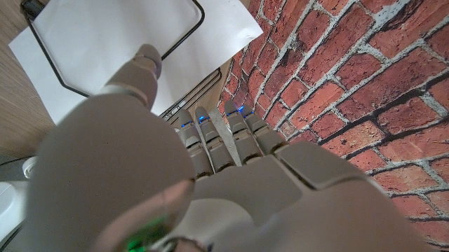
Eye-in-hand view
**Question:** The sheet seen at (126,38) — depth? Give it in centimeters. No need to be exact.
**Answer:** It's roughly 18 centimeters from the lens.

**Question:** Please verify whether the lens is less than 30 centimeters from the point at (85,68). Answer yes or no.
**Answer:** yes

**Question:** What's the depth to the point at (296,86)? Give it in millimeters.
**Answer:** I'd say 504 millimeters.

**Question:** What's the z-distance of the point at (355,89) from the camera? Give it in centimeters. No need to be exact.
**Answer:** About 39 centimeters from the camera.

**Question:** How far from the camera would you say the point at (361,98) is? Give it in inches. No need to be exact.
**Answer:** I'd estimate 15 inches.

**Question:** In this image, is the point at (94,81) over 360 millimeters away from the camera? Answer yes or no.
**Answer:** no

